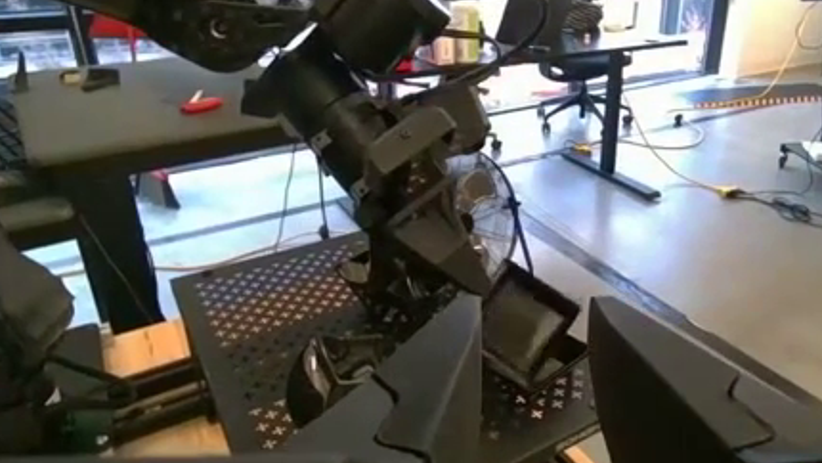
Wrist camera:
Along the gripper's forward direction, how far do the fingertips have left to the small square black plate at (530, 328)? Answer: 25.0 centimeters
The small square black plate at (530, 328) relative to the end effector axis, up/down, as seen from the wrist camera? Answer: 15.2 centimeters down
